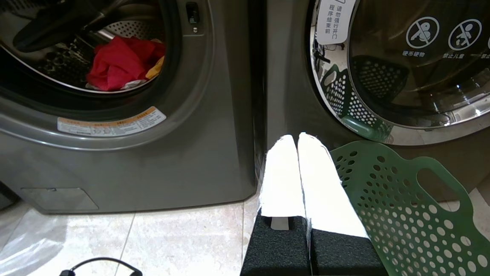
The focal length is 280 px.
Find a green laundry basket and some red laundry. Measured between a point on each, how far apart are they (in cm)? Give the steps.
Green laundry basket: pixel (442, 260), depth ≈ 57.8 cm
Red laundry: pixel (125, 58), depth ≈ 63.2 cm
Gap across the image ≈ 82.2 cm
Depth gap = 63.2 - 57.8 = 5.4 cm
Distance = √(gap across the image² + depth gap²) = √(82.2² + 5.4²) = 82.4 cm
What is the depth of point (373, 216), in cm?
72.3
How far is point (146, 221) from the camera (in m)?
0.803
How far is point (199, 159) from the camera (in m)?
0.677
